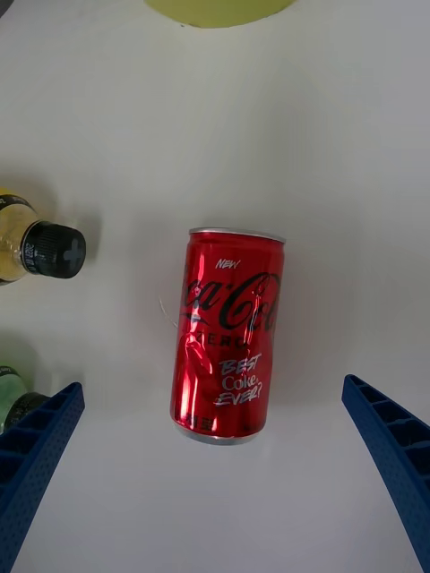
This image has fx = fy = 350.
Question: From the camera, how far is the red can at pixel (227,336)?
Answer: 16.5 cm

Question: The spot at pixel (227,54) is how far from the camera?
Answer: 21.8 cm

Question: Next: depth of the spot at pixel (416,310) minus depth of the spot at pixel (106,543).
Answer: -3.7 cm

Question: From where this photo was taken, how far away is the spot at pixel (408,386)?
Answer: 20.0 cm

